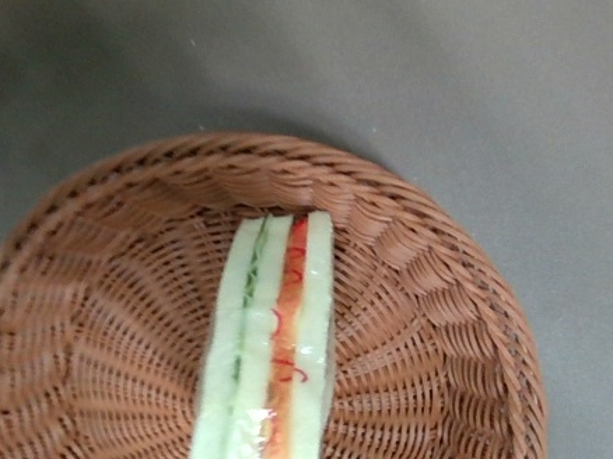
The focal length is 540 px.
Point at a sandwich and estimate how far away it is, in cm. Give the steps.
Location: (265, 384)
Edges: (201, 385), (330, 397)
Span in the image = √((330 - 201)² + (397 - 385)²) = 130 px
Real span ≈ 5.1 cm
Distance from the camera = focal length · real span / span in the image = 540 · 5.1 / 130 = 21.2 cm
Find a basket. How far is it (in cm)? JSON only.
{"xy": [79, 354], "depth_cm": 30.3}
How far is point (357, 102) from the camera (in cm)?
27.7
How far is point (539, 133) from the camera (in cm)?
27.3
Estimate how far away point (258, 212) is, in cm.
28.1
